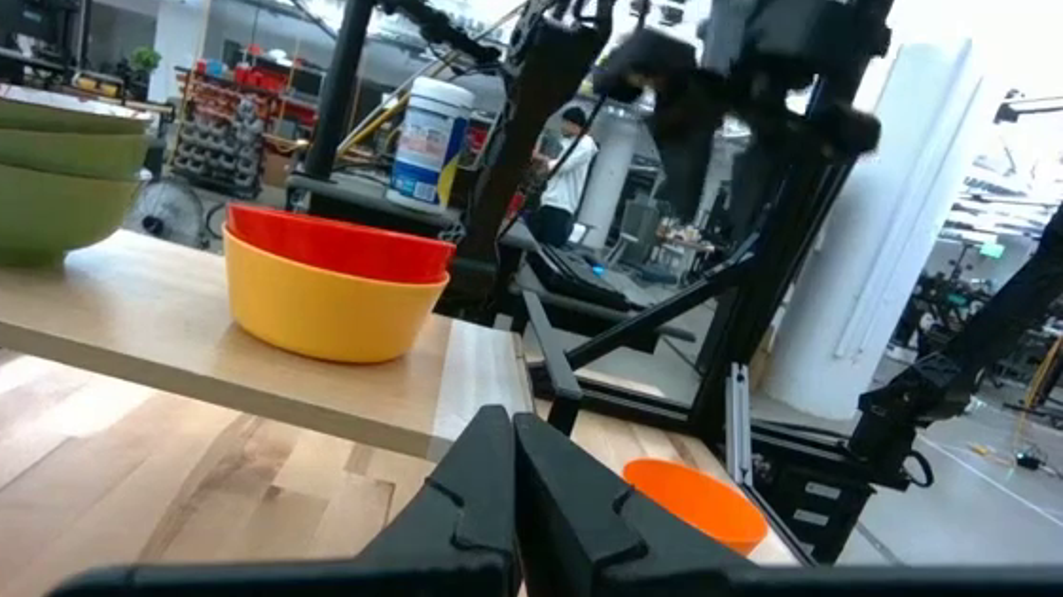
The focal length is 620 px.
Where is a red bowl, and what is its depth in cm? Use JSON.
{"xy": [340, 247], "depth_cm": 32.2}
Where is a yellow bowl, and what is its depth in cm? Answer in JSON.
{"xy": [340, 317], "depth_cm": 27.8}
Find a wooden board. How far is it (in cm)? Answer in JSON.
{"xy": [122, 315], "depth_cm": 28.3}
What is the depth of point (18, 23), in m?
3.390
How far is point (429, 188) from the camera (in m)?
1.155
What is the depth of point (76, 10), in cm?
354.2
